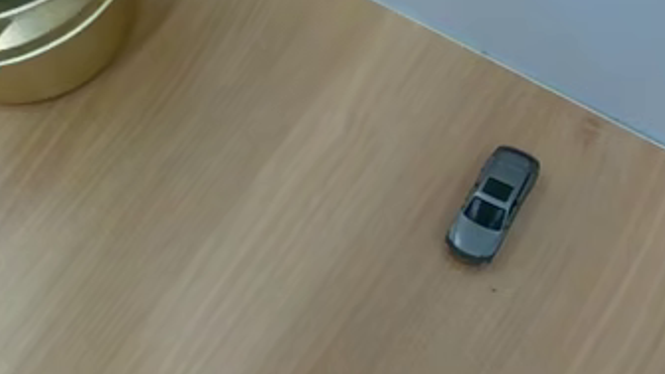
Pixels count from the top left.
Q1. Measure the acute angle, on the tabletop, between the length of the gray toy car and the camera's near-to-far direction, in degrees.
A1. Roughly 32°.

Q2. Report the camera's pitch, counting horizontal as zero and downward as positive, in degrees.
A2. Roughly 65°.

